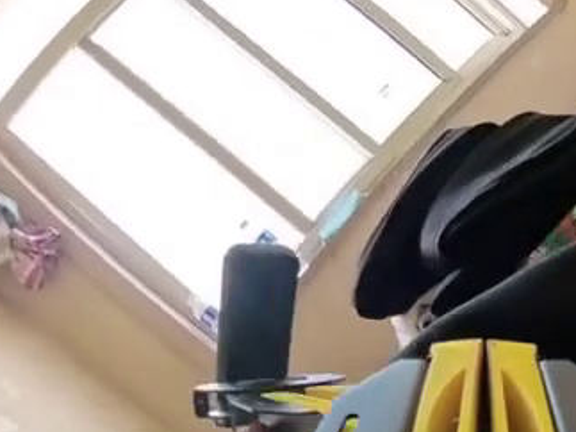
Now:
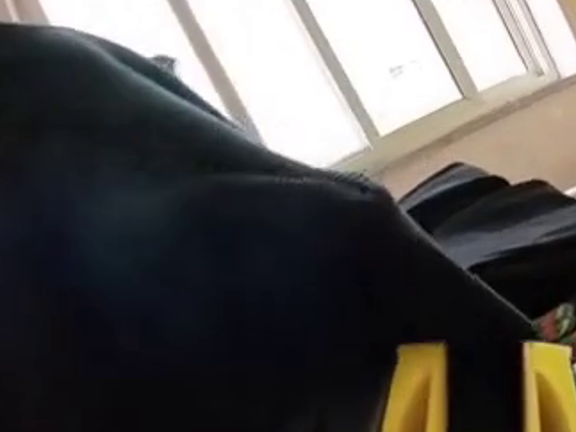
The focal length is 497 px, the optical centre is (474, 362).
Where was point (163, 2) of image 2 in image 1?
[137, 101]
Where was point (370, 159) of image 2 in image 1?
[376, 168]
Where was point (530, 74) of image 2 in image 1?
[497, 36]
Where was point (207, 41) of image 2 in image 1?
[192, 121]
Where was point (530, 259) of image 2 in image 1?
[529, 173]
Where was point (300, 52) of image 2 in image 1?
[279, 98]
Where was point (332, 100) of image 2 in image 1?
[328, 132]
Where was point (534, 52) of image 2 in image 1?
[493, 16]
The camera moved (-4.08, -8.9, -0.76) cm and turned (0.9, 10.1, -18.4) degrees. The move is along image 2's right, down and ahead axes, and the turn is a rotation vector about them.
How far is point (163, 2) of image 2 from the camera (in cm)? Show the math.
Same point in image 1: (137, 101)
Lens distortion: too large to triangulate
Depth ≈ 154.7 cm
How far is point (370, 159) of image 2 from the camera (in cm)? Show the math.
Same point in image 1: (376, 168)
Lens distortion: too large to triangulate
Depth ≈ 199.8 cm
